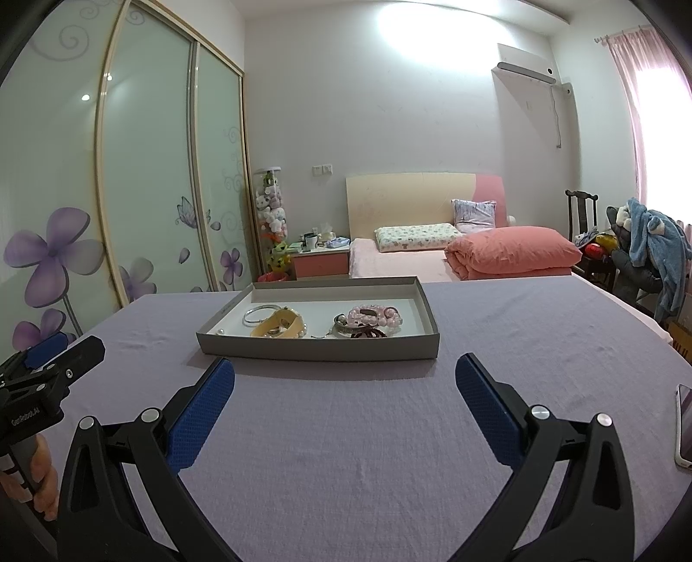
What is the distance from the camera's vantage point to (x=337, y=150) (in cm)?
210.0

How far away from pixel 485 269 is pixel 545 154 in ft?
6.676

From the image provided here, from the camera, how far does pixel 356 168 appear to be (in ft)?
7.035

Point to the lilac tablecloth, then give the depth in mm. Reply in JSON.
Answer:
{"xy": [346, 454], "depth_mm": 186}

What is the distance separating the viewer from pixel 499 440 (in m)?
0.063

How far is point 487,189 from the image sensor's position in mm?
2055

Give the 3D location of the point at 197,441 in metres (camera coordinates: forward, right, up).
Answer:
(0.067, -0.050, -0.054)

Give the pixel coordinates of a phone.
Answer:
(684, 426)

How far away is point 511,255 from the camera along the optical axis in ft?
3.523

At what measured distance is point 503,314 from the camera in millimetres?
369

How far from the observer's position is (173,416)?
0.207 ft

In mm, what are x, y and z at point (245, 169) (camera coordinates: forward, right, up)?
(2132, -894, 995)

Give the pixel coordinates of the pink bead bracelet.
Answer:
(375, 316)

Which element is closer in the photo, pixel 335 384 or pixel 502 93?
pixel 335 384

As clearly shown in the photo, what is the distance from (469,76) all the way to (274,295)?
104.51 inches

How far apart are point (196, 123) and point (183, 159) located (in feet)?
0.859

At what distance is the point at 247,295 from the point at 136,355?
24.6 centimetres

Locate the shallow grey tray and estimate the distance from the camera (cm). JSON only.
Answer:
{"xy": [318, 347], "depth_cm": 30.5}

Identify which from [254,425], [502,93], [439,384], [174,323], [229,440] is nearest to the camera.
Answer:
[229,440]

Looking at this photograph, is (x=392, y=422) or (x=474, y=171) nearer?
(x=392, y=422)

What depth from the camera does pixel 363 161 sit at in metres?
2.120
